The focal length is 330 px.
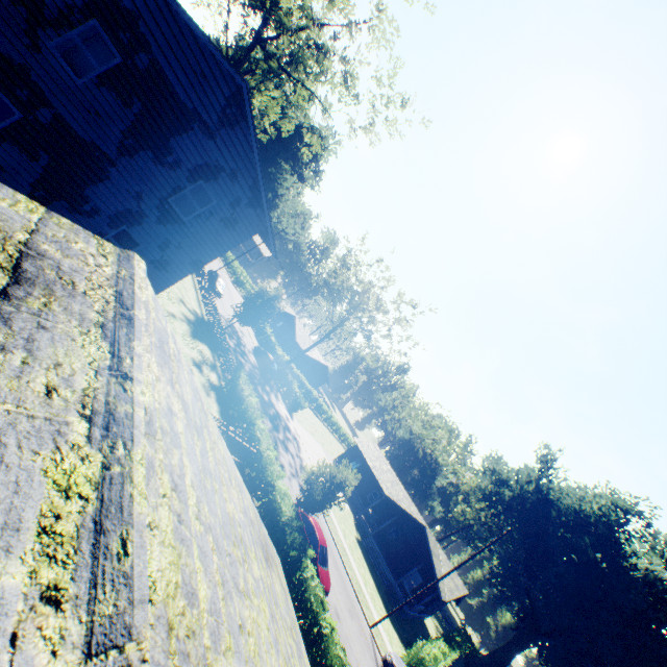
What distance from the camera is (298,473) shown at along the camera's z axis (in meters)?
29.0

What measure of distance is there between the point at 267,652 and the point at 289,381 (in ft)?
139

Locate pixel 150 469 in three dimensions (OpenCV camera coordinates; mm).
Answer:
(-661, 492, 1206)

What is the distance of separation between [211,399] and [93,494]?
2129 centimetres

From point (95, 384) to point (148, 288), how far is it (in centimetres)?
129

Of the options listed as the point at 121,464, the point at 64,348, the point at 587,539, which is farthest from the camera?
the point at 587,539

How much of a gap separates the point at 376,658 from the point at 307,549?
11.9m

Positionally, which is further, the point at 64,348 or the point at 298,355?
the point at 298,355

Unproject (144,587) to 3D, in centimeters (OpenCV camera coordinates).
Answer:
(-52, 69, 91)

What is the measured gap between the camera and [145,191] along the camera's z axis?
41.7 ft

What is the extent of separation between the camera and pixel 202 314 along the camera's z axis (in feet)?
101

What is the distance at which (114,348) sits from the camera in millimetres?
1541

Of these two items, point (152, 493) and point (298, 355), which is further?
point (298, 355)

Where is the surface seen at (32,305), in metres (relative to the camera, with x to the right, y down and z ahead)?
(-1.25, -0.12, 1.39)

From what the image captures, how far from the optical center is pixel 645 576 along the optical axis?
42438 millimetres

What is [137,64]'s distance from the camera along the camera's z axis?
1063cm

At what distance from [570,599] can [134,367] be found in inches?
2407

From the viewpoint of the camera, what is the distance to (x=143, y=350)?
1.67 m

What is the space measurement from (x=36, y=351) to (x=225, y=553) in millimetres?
1604

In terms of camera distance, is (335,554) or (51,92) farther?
(335,554)

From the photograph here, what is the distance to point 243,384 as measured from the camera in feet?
75.5

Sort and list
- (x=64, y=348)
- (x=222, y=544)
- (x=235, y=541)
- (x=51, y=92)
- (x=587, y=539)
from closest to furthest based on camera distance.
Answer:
(x=64, y=348), (x=222, y=544), (x=235, y=541), (x=51, y=92), (x=587, y=539)

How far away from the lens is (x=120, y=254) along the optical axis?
89.2 inches
